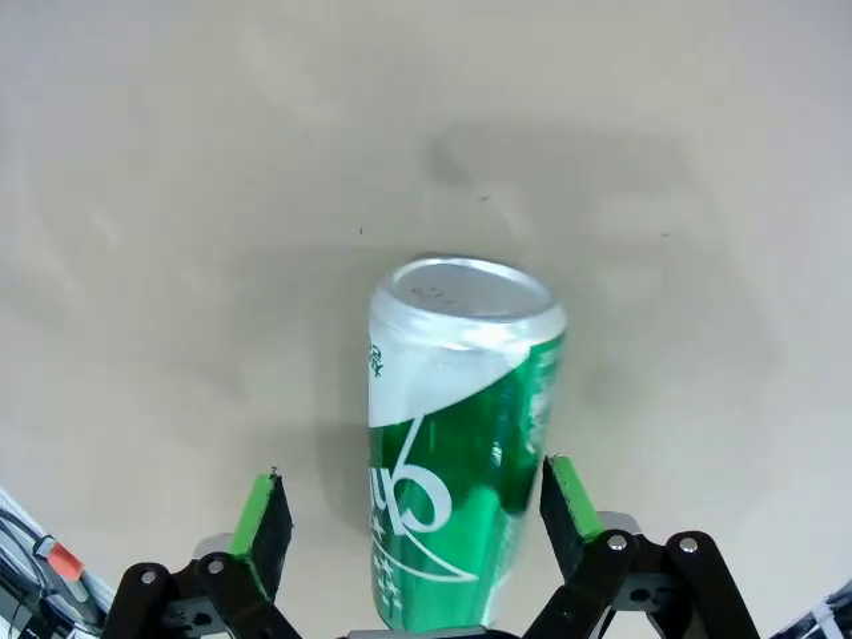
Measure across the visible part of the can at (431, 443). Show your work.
Actual size ≈ 4.7 cm
Opposite edges: (370, 441), (542, 447)
Size in pixels = √((542 - 370)² + (447 - 441)²) = 172 px
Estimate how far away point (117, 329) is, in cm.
16.6
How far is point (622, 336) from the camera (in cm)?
15.7
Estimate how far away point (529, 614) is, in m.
0.217
